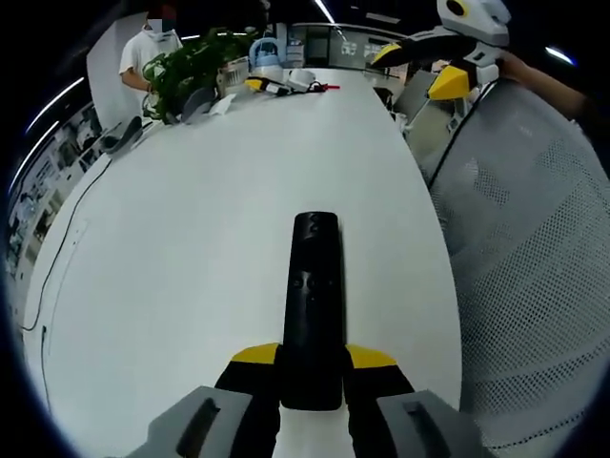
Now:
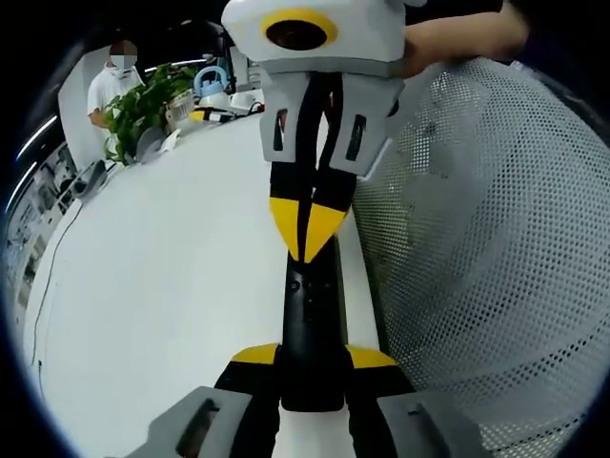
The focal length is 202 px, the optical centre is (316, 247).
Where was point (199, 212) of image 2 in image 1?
[280, 184]
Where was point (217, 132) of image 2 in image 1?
[273, 103]
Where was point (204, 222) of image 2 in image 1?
[289, 197]
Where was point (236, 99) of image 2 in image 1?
[296, 74]
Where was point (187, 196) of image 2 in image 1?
[258, 164]
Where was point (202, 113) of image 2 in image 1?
[259, 82]
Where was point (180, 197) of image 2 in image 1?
[249, 165]
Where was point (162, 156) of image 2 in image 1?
[211, 120]
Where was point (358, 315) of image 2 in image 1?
[447, 309]
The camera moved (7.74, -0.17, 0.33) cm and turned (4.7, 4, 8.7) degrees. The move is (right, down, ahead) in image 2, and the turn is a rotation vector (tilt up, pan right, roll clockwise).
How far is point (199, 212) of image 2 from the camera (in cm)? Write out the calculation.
Match in image 1: (280, 184)
Lens distortion: too large to triangulate
Depth ~ 21.3 cm
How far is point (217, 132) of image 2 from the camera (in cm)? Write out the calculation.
Match in image 1: (273, 103)
Lens distortion: too large to triangulate
Depth ~ 41.7 cm
